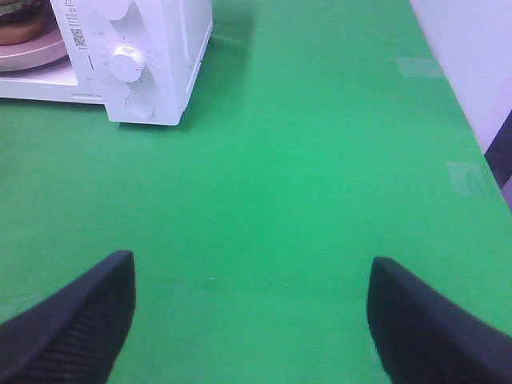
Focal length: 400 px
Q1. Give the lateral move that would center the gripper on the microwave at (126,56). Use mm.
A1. 132 millimeters to the left

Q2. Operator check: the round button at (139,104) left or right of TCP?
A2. left

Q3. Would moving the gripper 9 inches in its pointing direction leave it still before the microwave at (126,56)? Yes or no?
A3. yes

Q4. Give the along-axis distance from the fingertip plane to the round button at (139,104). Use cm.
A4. 39.5 centimeters

